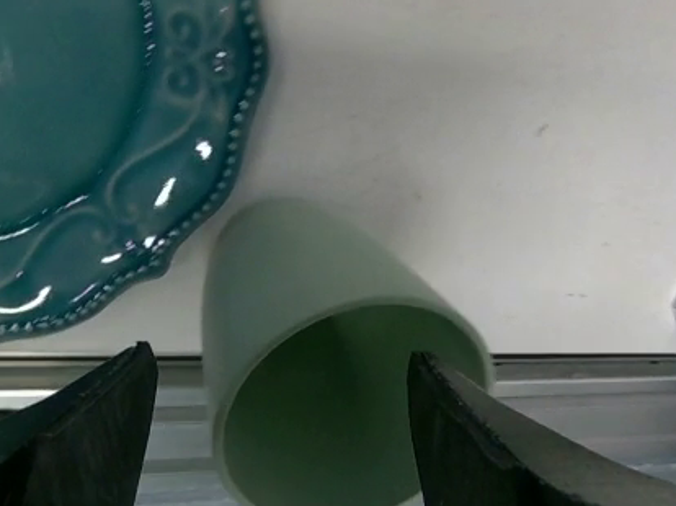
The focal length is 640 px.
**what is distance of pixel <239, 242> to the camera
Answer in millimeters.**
About 217 mm from the camera.

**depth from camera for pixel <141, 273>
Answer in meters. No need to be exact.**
Depth: 0.22 m.

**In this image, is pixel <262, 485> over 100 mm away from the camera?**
Yes.

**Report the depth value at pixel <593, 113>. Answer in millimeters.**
That's 276 mm.

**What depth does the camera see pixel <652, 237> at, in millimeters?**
It's roughly 317 mm from the lens.

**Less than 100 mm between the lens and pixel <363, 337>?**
No.

